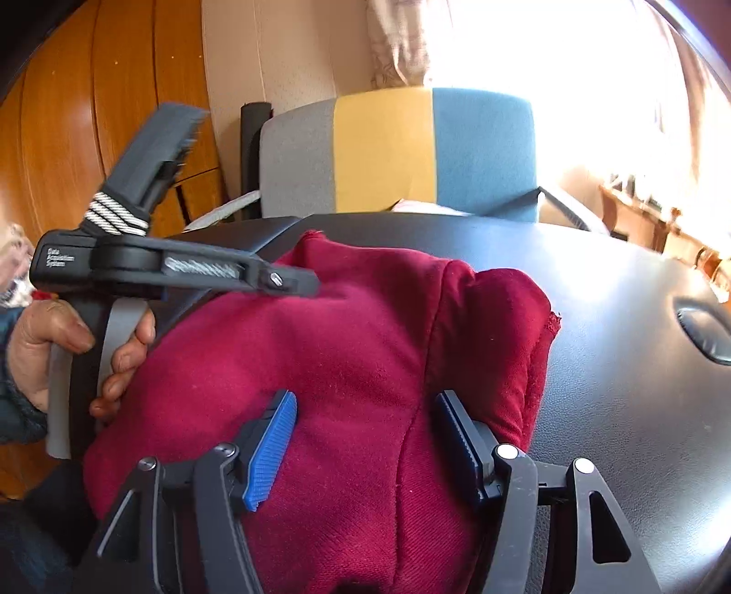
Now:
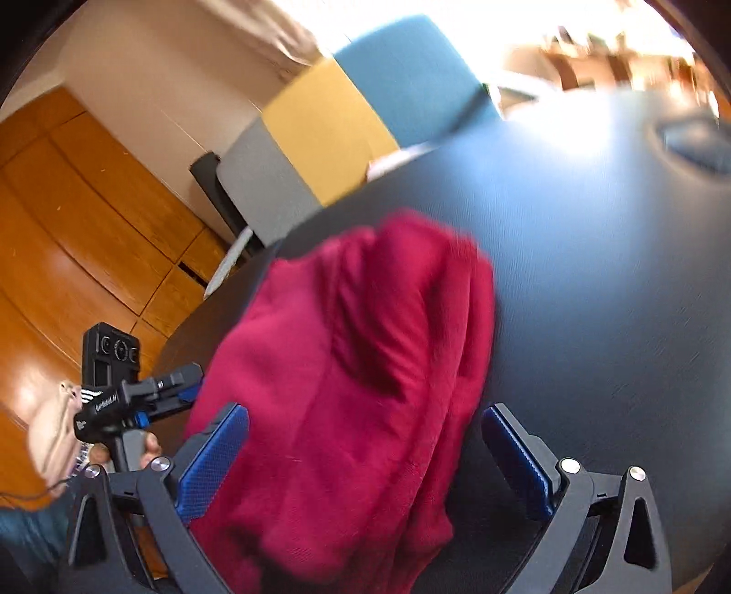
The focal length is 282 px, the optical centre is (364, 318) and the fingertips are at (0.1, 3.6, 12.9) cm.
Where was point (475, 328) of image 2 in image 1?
[535, 396]
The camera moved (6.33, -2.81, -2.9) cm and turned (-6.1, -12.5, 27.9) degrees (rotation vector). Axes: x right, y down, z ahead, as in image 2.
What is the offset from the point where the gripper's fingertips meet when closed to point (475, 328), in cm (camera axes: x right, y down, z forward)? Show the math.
In image 1: (535, 396)
Lens distortion: too large to triangulate
Depth ~ 14.6 cm
Right of the camera ~ 6.1 cm
Down from the camera ~ 0.6 cm
From the fingertips = (right, down, depth) - fingertips = (6.1, 0.6, 14.6) - (0.1, 3.6, 12.9) = (6.0, -3.0, 1.7) cm
Would the fingertips close on that exact spot? no
